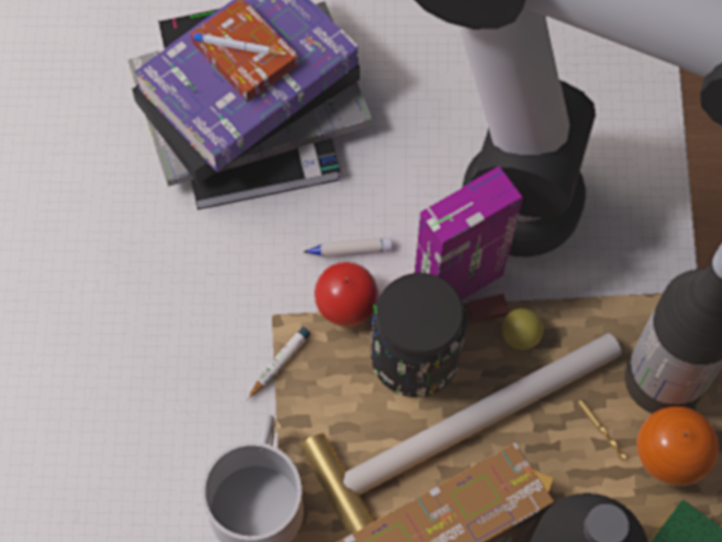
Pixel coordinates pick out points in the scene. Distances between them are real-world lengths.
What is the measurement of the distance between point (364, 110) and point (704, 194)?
3.907 ft

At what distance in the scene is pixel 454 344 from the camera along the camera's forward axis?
4.546 feet

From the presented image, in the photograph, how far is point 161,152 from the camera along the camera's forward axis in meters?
1.539

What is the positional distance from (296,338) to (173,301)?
134mm

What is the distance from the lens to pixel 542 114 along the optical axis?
1.341 meters

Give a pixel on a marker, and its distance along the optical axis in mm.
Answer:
(351, 246), 1525 mm

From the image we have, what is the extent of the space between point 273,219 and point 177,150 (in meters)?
0.124

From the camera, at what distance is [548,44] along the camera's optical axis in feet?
4.216

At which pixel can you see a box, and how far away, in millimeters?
(442, 539), 1220 millimeters

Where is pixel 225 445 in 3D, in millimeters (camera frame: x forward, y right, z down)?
(1458, -131, 169)

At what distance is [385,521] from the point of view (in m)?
1.225

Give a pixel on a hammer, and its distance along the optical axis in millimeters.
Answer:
(443, 433), 1439 millimeters

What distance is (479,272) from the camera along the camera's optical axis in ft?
4.837

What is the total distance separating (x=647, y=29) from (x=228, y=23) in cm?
48.7

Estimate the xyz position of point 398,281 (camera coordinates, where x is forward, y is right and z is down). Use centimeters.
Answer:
(139.1, 3.4, 1.0)

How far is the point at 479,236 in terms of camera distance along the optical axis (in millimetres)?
1384

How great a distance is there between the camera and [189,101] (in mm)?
1491
